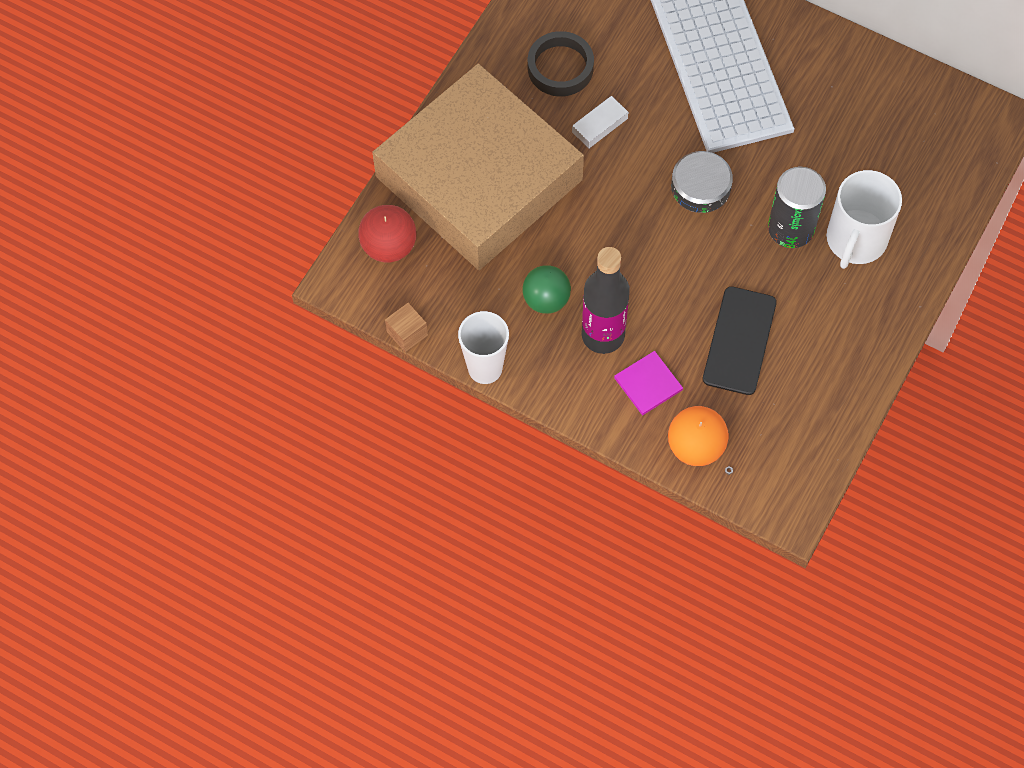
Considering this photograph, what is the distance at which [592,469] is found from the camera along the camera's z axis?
355.9 cm

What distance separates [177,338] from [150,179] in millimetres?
344

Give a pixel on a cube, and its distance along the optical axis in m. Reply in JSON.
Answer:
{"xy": [406, 327], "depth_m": 2.698}

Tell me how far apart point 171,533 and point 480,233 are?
1084mm

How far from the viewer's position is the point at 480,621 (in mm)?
3448

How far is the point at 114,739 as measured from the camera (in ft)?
11.056

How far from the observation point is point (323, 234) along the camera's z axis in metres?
3.753

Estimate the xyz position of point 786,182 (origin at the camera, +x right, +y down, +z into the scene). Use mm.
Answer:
(372, -273, 2689)

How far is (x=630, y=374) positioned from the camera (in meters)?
2.703

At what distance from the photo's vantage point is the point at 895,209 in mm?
2721

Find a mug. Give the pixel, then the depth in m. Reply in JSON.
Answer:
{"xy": [863, 217], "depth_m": 2.800}

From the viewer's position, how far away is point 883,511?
352.2cm

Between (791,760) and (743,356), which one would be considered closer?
(743,356)

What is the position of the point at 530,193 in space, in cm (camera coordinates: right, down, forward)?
(2.6, -26.3, 274.2)

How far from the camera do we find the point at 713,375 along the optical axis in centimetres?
270.1

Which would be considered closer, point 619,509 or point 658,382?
point 658,382

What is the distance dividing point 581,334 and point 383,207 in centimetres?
32.5

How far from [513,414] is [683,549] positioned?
2.887ft

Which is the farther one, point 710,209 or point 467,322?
point 710,209
